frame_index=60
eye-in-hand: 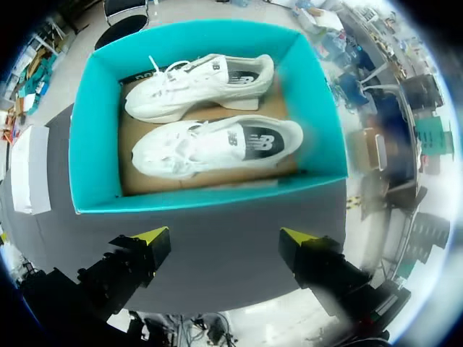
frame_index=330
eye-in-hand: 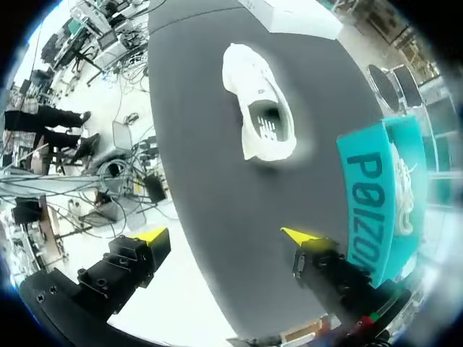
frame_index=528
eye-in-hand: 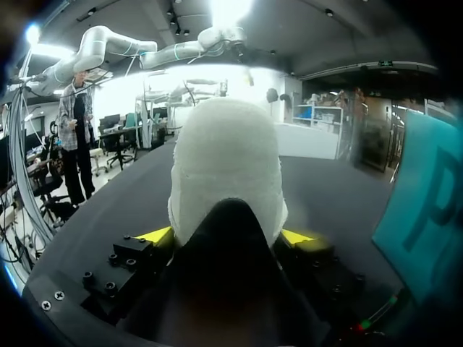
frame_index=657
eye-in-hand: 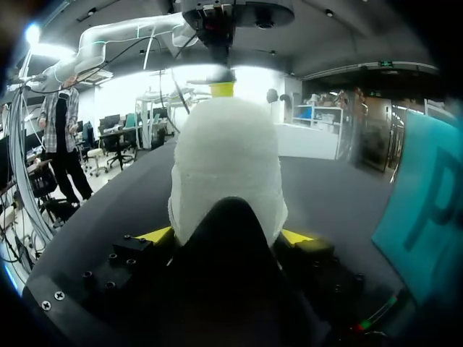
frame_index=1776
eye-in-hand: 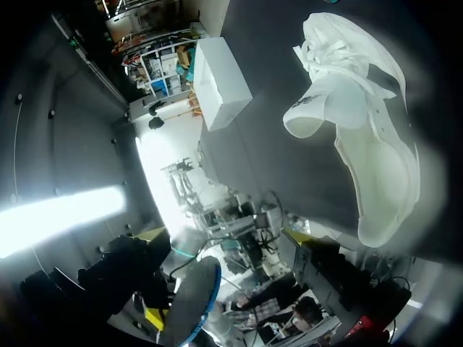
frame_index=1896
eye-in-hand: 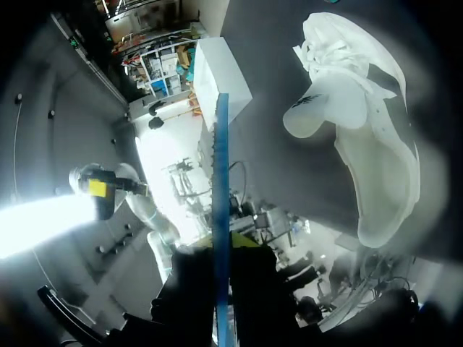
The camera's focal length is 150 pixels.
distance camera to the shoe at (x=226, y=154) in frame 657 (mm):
74
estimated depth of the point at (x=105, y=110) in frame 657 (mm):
3221
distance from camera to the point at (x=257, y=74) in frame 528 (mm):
3962
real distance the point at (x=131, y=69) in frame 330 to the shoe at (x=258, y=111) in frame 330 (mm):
1754
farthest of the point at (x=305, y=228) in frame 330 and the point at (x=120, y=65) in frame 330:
point at (x=120, y=65) in frame 330
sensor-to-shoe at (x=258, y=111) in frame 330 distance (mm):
267
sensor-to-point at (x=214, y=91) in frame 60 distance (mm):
218
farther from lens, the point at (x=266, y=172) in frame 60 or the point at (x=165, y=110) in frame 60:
point at (x=266, y=172) in frame 60
